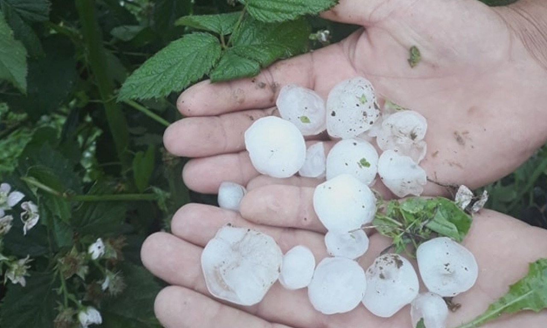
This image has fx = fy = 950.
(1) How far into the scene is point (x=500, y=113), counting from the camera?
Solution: 47.0 cm
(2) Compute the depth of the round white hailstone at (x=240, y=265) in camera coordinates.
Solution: 41.9 cm
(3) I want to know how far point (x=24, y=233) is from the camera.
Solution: 44.6 cm
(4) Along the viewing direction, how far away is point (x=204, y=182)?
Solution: 45.7 cm
